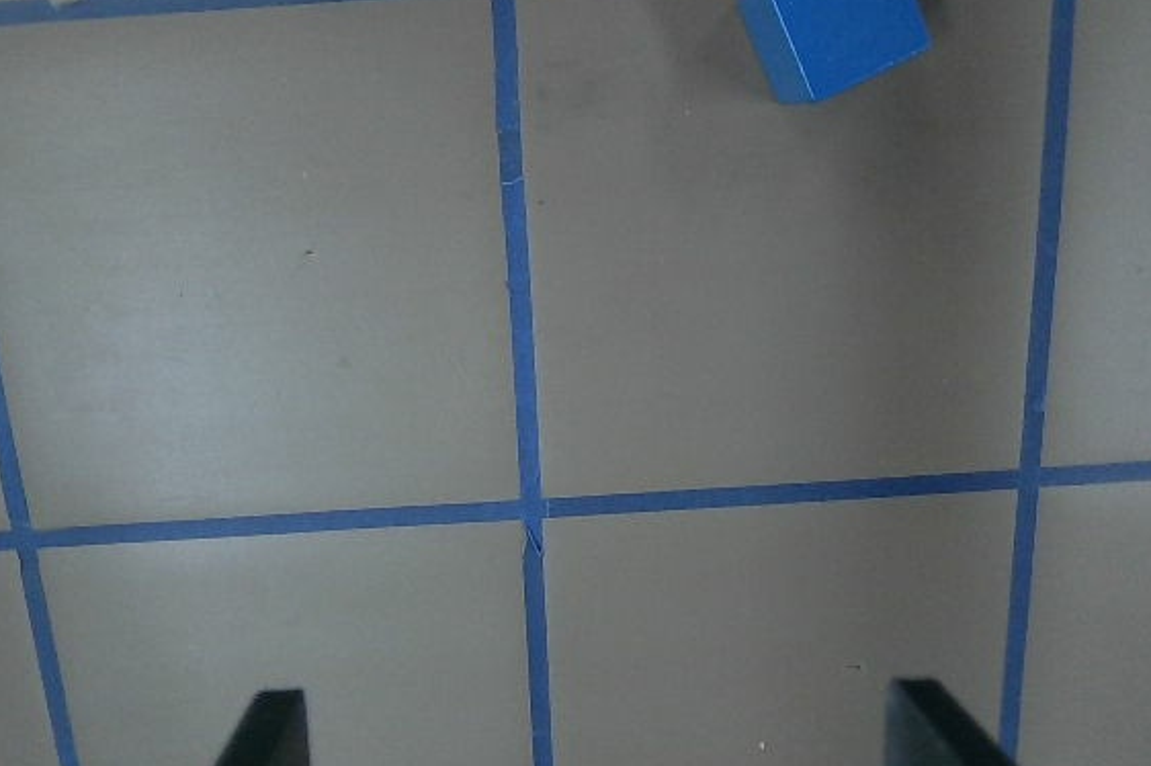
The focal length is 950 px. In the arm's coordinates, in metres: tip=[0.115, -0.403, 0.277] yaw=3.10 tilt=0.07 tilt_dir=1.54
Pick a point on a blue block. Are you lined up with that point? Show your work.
Blue block: pixel (832, 23)
Going straight down, the gripper lands at: (546, 377)
Gap right in the image ≈ 0.107 m
Gap up in the image ≈ 0.145 m
Image right, in the arm's axes = (cos(yaw), sin(yaw)) = (cos(3.10), sin(3.10)) = (-0.999, 0.042)
Image up, in the arm's axes = (-sin(yaw), cos(yaw)) = (-0.042, -0.999)
Move = gap right × image right + gap up × image up = 0.107 × (-0.999, 0.042) + 0.145 × (-0.042, -0.999) = (-0.113, -0.140) m
Goal = tip + move = (0.115, -0.403) + (-0.113, -0.140) = (0.002, -0.543) m
Length of the move = √((-0.113)² + (-0.140)²) = 0.180 m
Lined up (within 0.02 m)? 0.180 ≥ 0.02, so no
